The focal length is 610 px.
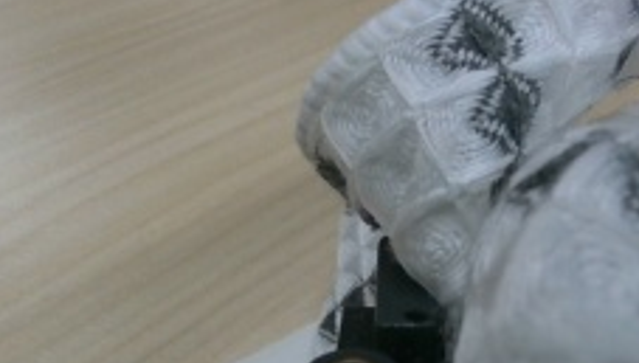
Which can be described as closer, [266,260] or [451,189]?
[451,189]

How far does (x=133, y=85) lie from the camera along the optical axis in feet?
0.797

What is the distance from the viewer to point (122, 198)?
206 mm

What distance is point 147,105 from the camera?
236 millimetres

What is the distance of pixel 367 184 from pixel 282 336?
0.303ft

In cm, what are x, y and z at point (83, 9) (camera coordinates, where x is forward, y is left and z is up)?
(27.4, 9.6, 7.1)

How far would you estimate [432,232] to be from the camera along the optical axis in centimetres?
8.9

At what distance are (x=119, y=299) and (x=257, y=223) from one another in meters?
0.046

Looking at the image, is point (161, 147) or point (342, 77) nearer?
point (342, 77)

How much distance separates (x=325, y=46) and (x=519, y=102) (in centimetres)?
18.7

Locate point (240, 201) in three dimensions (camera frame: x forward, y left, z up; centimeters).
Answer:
(20.7, 2.5, -0.7)

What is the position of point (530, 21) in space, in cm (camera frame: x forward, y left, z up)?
(8.4, -3.0, 2.3)

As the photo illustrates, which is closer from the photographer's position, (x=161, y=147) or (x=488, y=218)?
(x=488, y=218)

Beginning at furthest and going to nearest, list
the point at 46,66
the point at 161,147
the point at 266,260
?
1. the point at 46,66
2. the point at 161,147
3. the point at 266,260

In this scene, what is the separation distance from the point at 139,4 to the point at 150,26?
0.055 feet

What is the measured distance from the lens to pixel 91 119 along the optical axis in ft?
0.754

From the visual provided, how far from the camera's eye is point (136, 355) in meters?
0.170

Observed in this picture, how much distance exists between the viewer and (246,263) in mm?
190

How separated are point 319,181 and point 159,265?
0.059 m

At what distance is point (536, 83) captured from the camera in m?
0.084

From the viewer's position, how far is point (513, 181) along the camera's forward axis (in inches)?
3.22

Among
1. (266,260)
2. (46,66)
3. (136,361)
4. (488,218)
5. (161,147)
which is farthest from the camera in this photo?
(46,66)

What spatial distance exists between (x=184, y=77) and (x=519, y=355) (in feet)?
0.691
